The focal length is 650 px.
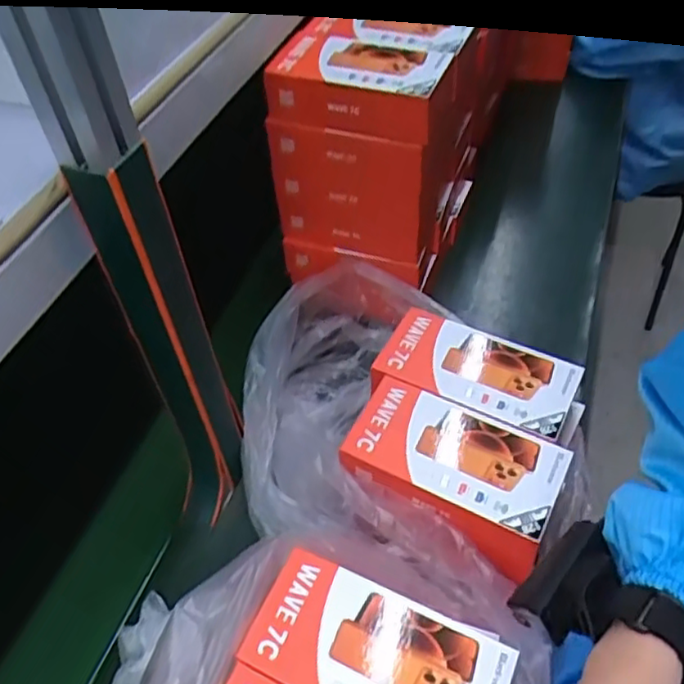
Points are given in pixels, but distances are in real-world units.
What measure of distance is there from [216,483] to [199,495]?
0.023m

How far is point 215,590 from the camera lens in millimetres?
482

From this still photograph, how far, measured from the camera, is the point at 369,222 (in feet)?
2.687

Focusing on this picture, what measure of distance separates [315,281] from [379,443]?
34.4cm

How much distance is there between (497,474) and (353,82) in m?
0.450

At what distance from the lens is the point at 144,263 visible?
483 mm

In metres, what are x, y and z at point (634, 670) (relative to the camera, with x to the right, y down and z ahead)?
(0.147, 0.166, 0.328)

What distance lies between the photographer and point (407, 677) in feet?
1.479

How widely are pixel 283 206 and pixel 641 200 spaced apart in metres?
1.058

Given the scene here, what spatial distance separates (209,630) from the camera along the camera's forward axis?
0.467 m

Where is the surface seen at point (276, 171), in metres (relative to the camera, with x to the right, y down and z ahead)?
(-0.082, -0.212, 0.810)

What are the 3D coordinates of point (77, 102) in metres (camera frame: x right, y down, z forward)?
(-0.159, -0.144, 0.391)

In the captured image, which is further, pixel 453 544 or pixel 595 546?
pixel 453 544

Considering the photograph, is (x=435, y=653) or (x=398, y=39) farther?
(x=398, y=39)

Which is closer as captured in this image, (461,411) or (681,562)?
(681,562)

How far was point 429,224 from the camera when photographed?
93.6 centimetres

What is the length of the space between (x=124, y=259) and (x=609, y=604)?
39.2cm

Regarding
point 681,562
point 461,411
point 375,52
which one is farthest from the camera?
point 375,52

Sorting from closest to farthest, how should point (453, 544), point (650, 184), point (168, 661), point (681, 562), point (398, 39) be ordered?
1. point (681, 562)
2. point (168, 661)
3. point (453, 544)
4. point (398, 39)
5. point (650, 184)

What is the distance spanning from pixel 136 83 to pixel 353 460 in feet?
1.213

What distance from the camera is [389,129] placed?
70.1cm

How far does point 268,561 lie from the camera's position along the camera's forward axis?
0.499m

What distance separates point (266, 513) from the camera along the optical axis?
2.116ft
